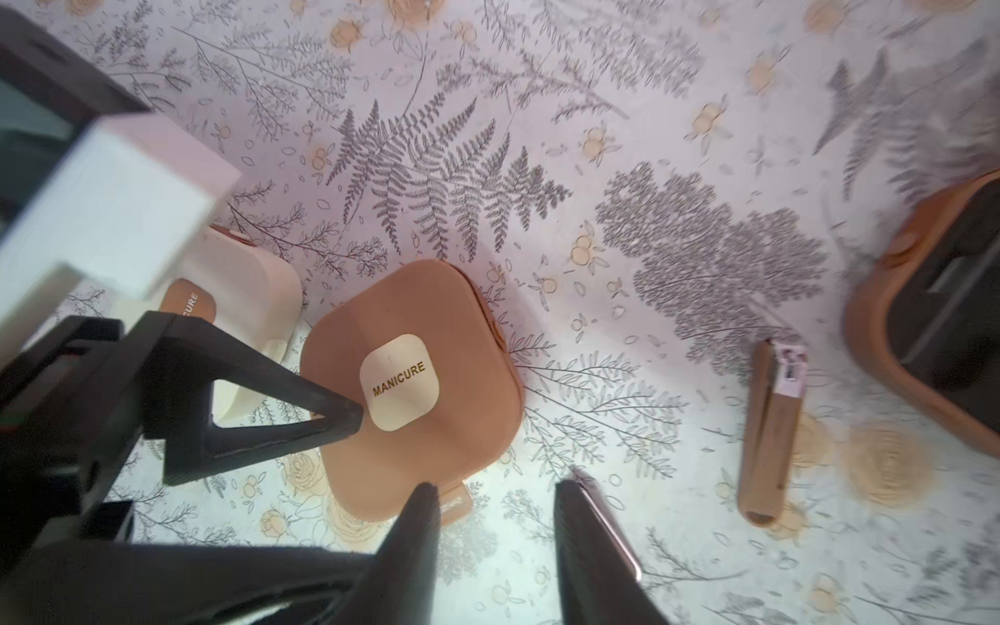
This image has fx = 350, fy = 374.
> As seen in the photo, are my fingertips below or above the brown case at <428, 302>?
The fingertips appear below the brown case at <428, 302> in the photo.
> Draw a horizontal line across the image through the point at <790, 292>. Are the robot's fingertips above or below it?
In the image, the robot's fingertips are below the point at <790, 292>.
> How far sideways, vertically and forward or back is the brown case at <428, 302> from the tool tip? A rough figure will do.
37 millimetres left, 4 millimetres up and 110 millimetres forward to get there.
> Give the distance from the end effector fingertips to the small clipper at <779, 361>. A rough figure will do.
Close to 163 millimetres.
